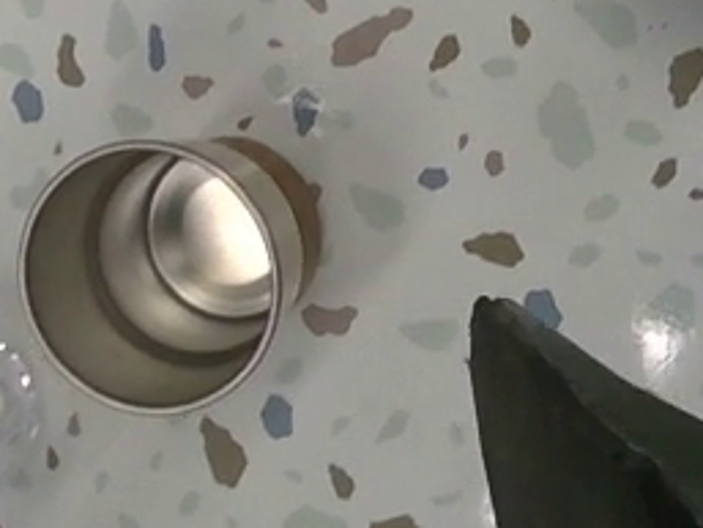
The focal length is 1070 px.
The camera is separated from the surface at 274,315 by 0.292 metres.
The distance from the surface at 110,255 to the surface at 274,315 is 0.089 metres.
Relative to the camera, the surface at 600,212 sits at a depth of 0.351 metres.
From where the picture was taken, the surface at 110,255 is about 0.356 metres away.
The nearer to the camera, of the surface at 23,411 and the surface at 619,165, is the surface at 619,165.
